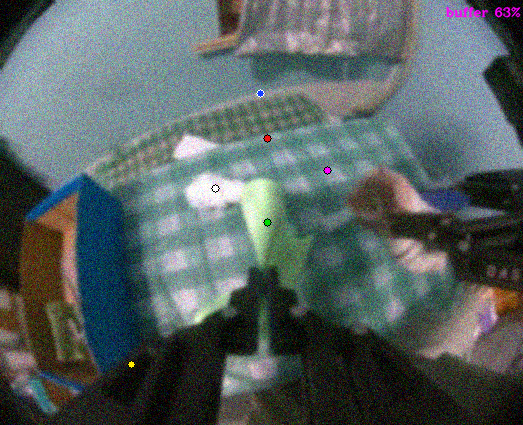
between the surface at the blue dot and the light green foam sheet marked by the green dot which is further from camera the surface at the blue dot
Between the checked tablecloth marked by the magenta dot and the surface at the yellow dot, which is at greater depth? the checked tablecloth marked by the magenta dot
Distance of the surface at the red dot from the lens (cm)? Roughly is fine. 35cm
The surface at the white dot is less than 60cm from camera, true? yes
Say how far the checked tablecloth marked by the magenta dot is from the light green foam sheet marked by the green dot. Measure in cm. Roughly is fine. 23cm
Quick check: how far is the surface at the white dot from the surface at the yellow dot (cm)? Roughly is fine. 24cm
